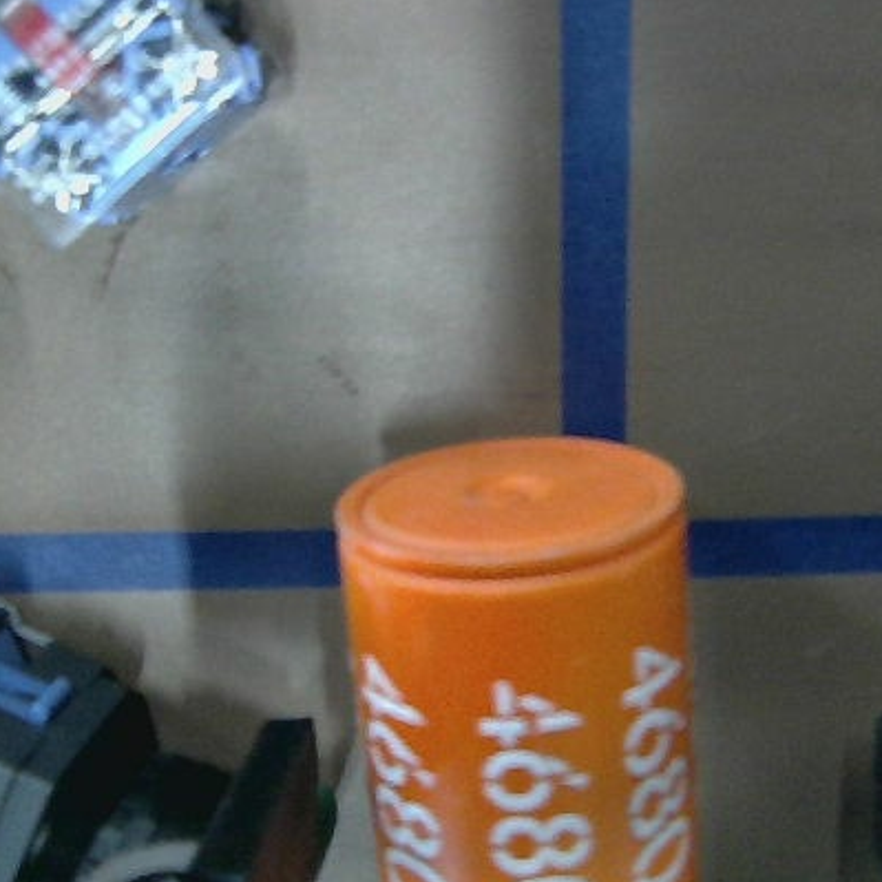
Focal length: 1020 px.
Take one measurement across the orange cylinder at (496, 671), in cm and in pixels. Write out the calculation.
Actual size: about 4.2 cm
Endpoints: (354, 676), (688, 666)
Apparent size = sqrt((688 - 354)^2 + (676 - 666)^2) = 334 px
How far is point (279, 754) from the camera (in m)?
0.136
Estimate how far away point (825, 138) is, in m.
0.150
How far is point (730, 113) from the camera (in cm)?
14.8
